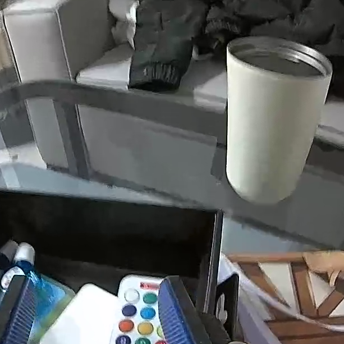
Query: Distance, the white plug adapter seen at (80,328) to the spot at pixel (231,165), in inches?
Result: 7.5 inches
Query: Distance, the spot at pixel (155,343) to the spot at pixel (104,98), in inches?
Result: 15.1 inches
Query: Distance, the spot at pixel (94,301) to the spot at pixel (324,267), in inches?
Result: 7.1 inches
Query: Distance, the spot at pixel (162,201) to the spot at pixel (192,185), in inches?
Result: 1.4 inches
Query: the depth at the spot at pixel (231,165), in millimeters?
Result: 308 millimeters
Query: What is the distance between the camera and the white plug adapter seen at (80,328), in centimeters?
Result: 18.2 centimeters
